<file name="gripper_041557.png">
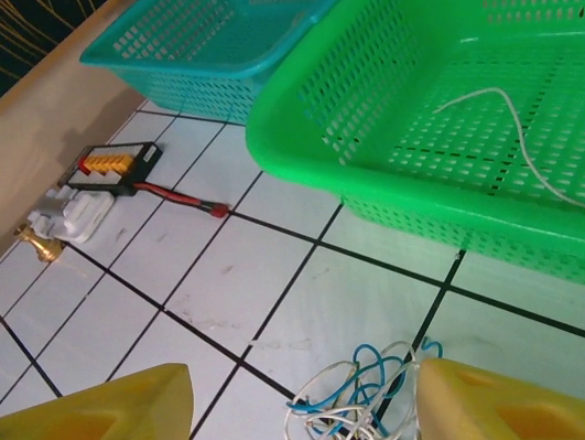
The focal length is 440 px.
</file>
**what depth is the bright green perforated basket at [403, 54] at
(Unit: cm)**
35.4 centimetres

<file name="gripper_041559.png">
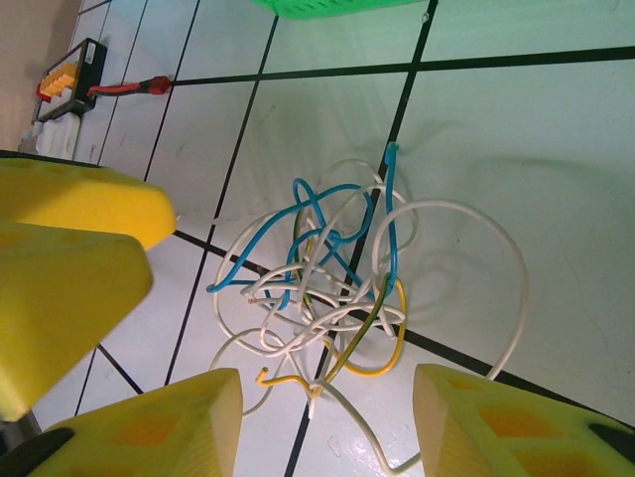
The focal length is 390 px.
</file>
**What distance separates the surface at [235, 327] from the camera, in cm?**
19.6 centimetres

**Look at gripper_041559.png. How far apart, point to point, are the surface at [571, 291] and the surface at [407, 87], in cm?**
9.6 centimetres

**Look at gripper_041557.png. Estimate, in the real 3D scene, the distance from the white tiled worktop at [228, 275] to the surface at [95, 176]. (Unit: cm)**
26.5 centimetres

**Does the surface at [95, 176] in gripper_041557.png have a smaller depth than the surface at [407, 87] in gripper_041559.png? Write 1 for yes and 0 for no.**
0

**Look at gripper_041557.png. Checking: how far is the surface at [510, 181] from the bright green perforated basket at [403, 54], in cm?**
14.4 centimetres

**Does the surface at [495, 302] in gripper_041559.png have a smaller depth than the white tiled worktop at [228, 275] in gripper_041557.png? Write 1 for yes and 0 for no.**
1

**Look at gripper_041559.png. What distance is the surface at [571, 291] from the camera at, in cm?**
10.9 centimetres

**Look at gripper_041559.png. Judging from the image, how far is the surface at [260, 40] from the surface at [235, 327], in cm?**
16.3 centimetres

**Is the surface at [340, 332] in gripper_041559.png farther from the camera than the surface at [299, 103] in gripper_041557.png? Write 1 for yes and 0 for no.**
0

